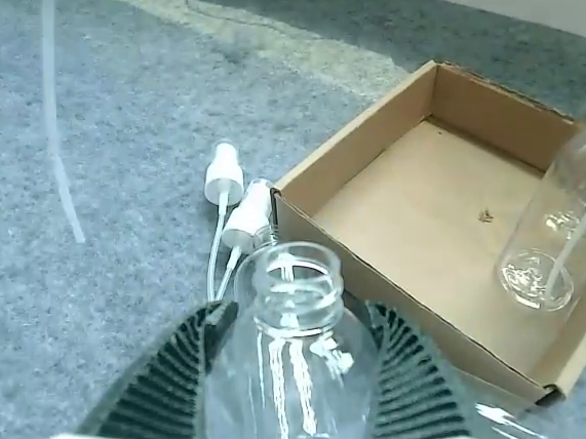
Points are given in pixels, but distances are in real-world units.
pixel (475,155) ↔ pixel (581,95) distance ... 112 mm
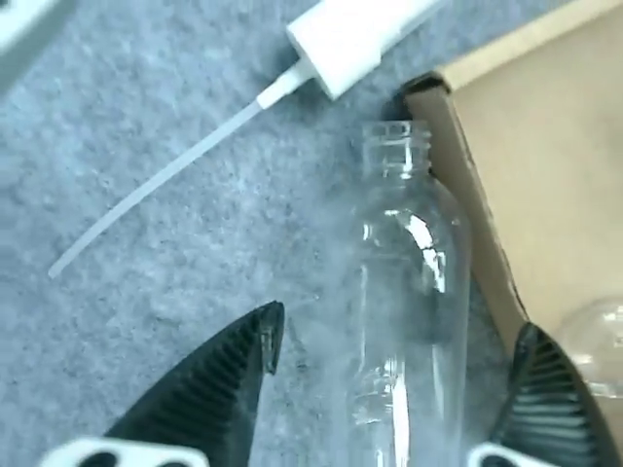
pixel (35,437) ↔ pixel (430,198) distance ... 168 mm
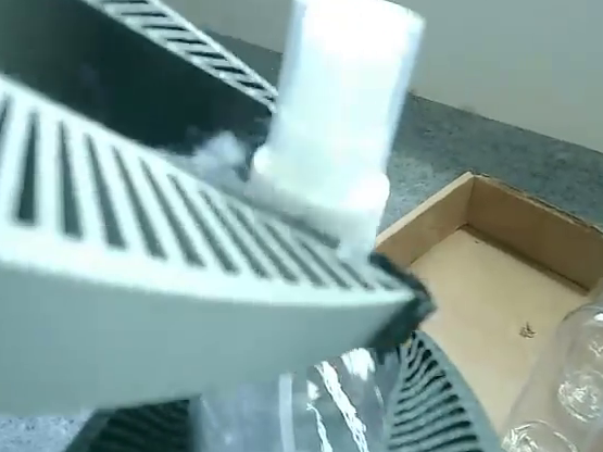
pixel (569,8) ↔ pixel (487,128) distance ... 113 mm
